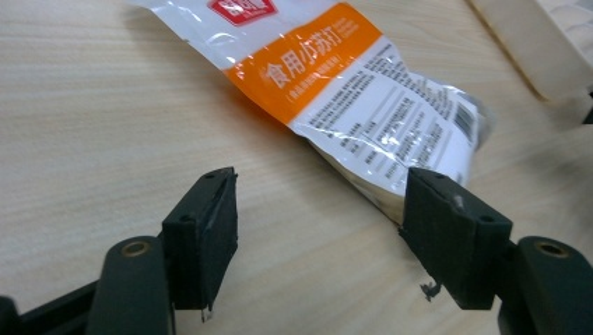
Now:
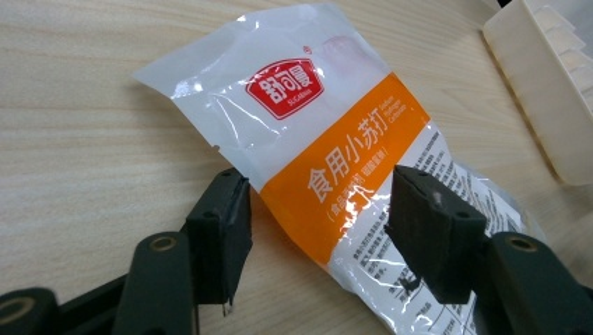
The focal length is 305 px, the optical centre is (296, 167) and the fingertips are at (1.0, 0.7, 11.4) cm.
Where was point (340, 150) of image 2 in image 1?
[295, 53]
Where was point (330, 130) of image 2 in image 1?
[284, 38]
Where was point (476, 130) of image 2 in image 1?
[443, 53]
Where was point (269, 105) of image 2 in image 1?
[227, 16]
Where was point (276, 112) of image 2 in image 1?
[234, 21]
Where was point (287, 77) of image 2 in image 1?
[243, 1]
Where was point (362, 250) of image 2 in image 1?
[317, 119]
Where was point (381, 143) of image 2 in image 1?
[334, 51]
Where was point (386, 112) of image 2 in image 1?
[339, 30]
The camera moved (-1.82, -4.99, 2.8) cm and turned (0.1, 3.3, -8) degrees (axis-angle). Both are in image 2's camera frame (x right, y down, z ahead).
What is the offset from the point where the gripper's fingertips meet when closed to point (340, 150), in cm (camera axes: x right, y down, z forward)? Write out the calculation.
Match in image 1: (295, 53)
Lens distortion: small
With the camera's turn undone = (295, 53) rotated by (-0.1, -3.3, 8) degrees = (293, 53)
Disparity in y = 53 - 150 = -97 px
Pixels from centre = 53 - 167 = -114 px
Depth = (focal length * move down - pixels from centre * move ahead) / disparity = (305 * (-4.99) - (-114) * 2.8) / (-97) = (-1521.95 - (-319.2)) / (-97) = -1202.75 / (-97) = 12.4 cm
Right of the camera = (x - centre x) * depth / focal length = (340 - 296) * 12.4 / 305 = 1.8 cm
Down from the camera = (y - centre y) * depth / focal length = (150 - 167) * 12.4 / 305 = -0.7 cm
From the fingertips = (right, down, depth) - fingertips = (1.8, -0.7, 12.4) - (1.0, 0.7, 11.4) = (0.8, -1.4, 1.0) cm
Is that point where the fingertips would close? maybe
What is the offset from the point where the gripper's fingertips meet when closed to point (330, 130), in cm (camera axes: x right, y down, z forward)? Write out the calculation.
Match in image 1: (284, 38)
Lens distortion: small
With the camera's turn undone = (284, 38) rotated by (-0.1, -3.3, 8) degrees = (285, 37)
Disparity in y = 37 - 130 = -93 px
Pixels from centre = 37 - 167 = -130 px
Depth = (focal length * move down - pixels from centre * move ahead) / disparity = (305 * (-4.99) - (-130) * 2.8) / (-93) = (-1521.95 - (-364)) / (-93) = -1157.95 / (-93) = 12.5 cm
Right of the camera = (x - centre x) * depth / focal length = (330 - 296) * 12.5 / 305 = 1.4 cm
Down from the camera = (y - centre y) * depth / focal length = (130 - 167) * 12.5 / 305 = -1.5 cm
From the fingertips = (right, down, depth) - fingertips = (1.4, -1.5, 12.5) - (1.0, 0.7, 11.4) = (0.4, -2.2, 1.1) cm
Is that point where the fingertips would close? no
